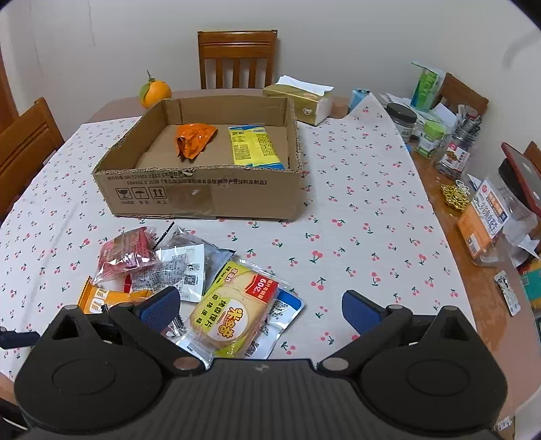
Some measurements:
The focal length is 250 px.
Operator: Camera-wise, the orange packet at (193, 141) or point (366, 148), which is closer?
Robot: orange packet at (193, 141)
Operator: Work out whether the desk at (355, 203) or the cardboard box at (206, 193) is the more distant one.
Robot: desk
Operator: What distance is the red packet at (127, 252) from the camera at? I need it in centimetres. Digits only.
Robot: 23.0
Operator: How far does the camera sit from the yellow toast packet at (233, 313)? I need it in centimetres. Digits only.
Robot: 20.7
